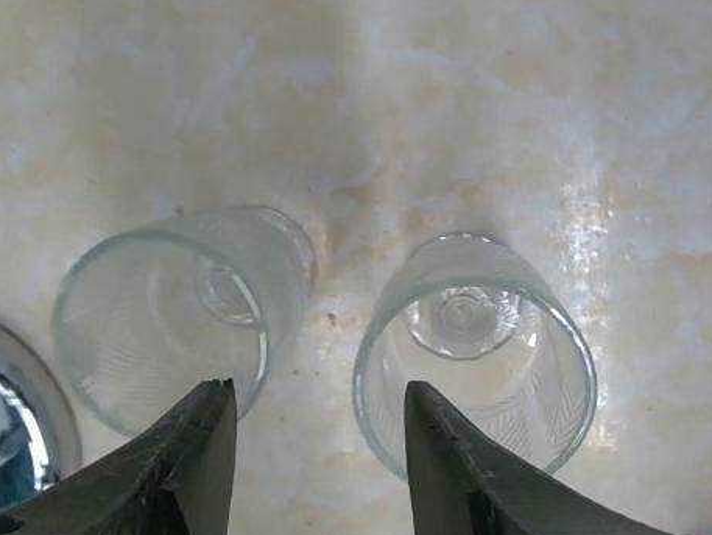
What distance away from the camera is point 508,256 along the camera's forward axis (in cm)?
27.8

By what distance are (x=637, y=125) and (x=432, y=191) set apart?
0.281 feet

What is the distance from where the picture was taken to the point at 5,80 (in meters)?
0.303

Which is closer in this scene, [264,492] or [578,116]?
[578,116]

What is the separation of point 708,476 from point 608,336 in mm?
81

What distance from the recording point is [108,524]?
0.070 m

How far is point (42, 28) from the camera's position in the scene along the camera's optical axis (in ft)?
0.974

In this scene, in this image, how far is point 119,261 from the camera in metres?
0.204

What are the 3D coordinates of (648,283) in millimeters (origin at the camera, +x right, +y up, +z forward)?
(124, -7, 288)

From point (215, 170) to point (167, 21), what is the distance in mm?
66

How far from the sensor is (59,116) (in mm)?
304

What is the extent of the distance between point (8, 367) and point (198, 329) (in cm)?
10.3

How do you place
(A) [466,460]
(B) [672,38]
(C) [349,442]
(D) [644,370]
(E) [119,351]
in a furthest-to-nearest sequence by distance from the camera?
(C) [349,442]
(D) [644,370]
(B) [672,38]
(E) [119,351]
(A) [466,460]

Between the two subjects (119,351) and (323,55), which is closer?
(119,351)

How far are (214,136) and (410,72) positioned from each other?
0.292ft

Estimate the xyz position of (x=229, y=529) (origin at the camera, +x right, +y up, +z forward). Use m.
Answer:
(-0.065, -0.134, 0.336)

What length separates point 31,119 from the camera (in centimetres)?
30.6

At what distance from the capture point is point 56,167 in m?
0.309

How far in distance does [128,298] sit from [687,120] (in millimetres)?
226

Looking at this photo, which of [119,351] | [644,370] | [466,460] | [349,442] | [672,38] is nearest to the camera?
[466,460]

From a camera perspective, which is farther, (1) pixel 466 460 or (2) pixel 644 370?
(2) pixel 644 370

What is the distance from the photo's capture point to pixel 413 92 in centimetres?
28.4

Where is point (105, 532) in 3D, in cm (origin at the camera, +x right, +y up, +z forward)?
(-2.6, -2.7, 6.7)
